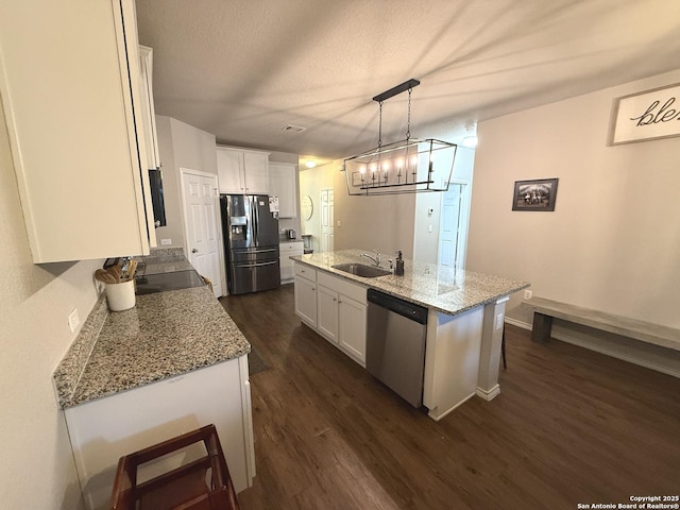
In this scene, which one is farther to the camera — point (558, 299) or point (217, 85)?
point (558, 299)

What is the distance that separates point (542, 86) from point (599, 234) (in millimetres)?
1570

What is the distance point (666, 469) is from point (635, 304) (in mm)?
1563

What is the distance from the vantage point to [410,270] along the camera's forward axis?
2.68 metres

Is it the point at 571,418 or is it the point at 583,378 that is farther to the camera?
the point at 583,378

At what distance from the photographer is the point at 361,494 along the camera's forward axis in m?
1.43

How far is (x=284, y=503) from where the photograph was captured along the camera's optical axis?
1.39 meters

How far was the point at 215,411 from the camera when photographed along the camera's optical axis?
47.4 inches

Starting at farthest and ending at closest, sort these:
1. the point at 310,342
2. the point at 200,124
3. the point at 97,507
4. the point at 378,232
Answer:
the point at 378,232 → the point at 200,124 → the point at 310,342 → the point at 97,507

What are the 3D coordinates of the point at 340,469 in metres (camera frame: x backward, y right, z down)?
(-1.57, 0.00, 1.26)

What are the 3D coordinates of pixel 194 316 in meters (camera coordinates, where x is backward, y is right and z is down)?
(-1.52, -0.83, 0.35)

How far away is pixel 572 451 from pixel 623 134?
9.09 feet

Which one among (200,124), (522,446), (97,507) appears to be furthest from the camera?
(200,124)

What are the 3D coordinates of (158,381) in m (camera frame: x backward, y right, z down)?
(-1.05, -0.71, 0.50)

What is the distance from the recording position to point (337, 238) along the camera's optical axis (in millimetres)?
6473

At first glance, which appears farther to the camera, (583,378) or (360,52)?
(583,378)

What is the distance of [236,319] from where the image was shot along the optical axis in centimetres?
365

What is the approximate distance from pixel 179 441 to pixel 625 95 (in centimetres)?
419

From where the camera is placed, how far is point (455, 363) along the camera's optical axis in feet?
6.41

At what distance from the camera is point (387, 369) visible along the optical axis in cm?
214

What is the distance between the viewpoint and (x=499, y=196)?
343cm

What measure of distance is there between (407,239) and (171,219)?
3673 millimetres

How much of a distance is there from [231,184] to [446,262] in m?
4.44
